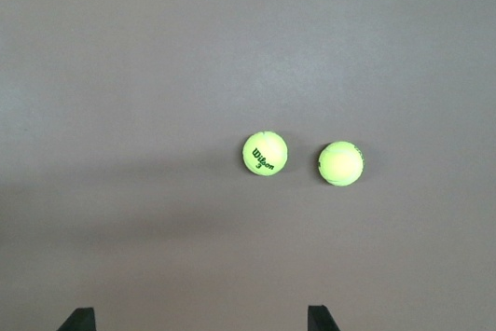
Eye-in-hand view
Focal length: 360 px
Q1. To pick up the tennis ball near (x=266, y=149), how wide is it across?
(A) 6.4 centimeters
(B) 3.0 centimeters
(C) 1.4 centimeters
A1. A

